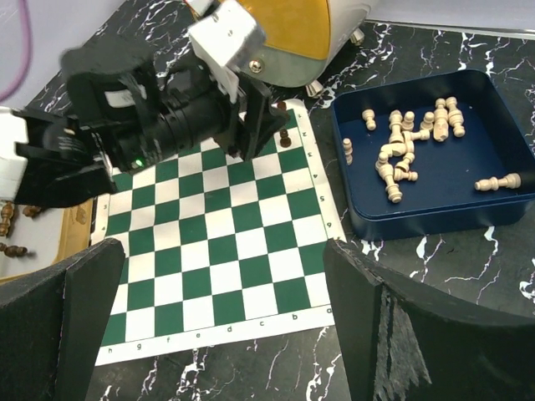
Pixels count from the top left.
With respect to the fingers, the blue tray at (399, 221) is located on the right.
Measured along the approach axis, the fingertips are short of the chessboard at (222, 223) by 0.20 m.
The along-axis distance from the fingertips to the blue tray works out to 0.14 m.
